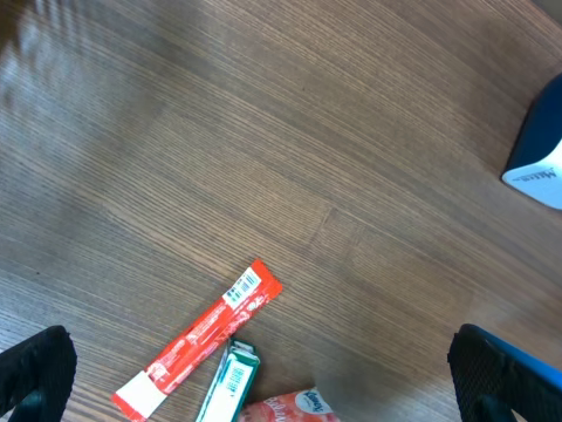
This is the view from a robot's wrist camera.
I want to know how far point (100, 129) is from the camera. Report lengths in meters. 0.286 meters.
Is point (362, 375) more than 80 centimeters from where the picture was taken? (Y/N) N.
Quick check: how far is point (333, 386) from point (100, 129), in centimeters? 29.0 centimeters.
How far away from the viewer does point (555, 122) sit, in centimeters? 33.7 centimeters.
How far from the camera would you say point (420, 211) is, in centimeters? 35.8 centimeters.
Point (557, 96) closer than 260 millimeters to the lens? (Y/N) N.
